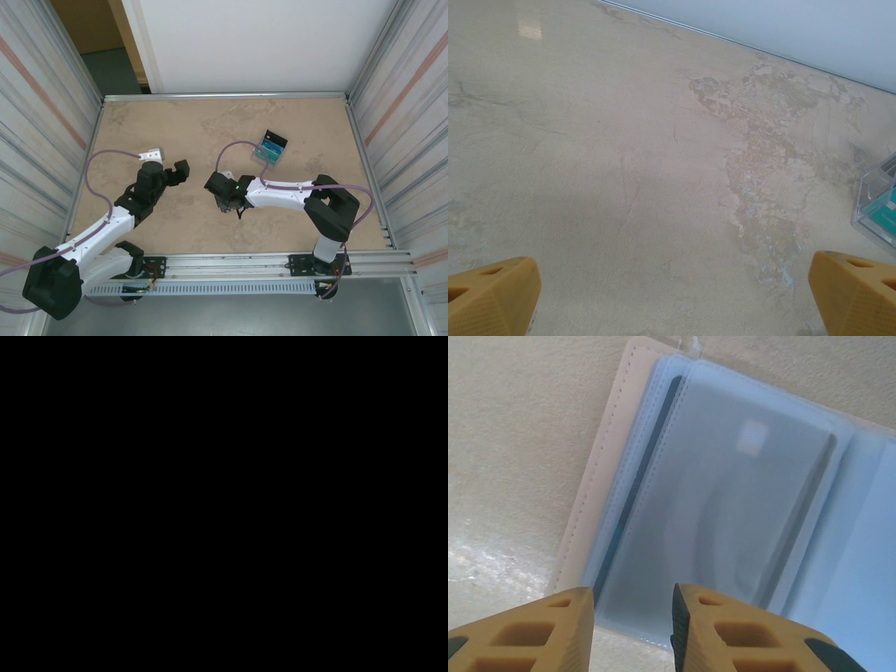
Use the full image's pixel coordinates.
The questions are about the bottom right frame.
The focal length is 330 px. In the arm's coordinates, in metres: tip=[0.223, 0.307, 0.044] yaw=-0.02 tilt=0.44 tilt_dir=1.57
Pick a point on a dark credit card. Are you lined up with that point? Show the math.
Dark credit card: at (637, 488)
Where the gripper would land: (636, 569)
Gap right in the picture ≈ 0.000 m
Gap up in the picture ≈ 0.030 m
Picture right, in the arm's axes = (cos(yaw), sin(yaw)) = (cos(-0.02), sin(-0.02)) = (1.000, -0.020)
Picture up, in the arm's axes = (-sin(yaw), cos(yaw)) = (0.020, 1.000)
Move = gap right × picture right + gap up × picture up = 0.000 × (1.000, -0.020) + 0.030 × (0.020, 1.000) = (0.001, 0.030) m
Target = tip + move = (0.223, 0.307) + (0.001, 0.030) = (0.224, 0.337) m
Length of the move = √(0.001² + 0.030²) = 0.030 m
Lined up (within 0.02 m)? 0.030 ≥ 0.02, so no
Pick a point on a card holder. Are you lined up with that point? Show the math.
Card holder: at (606, 462)
Where the gripper would land: (636, 569)
Gap right in the picture ≈ -0.011 m
Gap up in the picture ≈ 0.040 m
Picture right, in the arm's axes = (cos(yaw), sin(yaw)) = (cos(-0.02), sin(-0.02)) = (1.000, -0.020)
Picture up, in the arm's axes = (-sin(yaw), cos(yaw)) = (0.020, 1.000)
Move = gap right × picture right + gap up × picture up = -0.011 × (1.000, -0.020) + 0.040 × (0.020, 1.000) = (-0.010, 0.040) m
Target = tip + move = (0.223, 0.307) + (-0.010, 0.040) = (0.213, 0.347) m
Length of the move = √((-0.010)² + 0.040²) = 0.041 m
Lined up (within 0.02 m)? 0.041 ≥ 0.02, so no
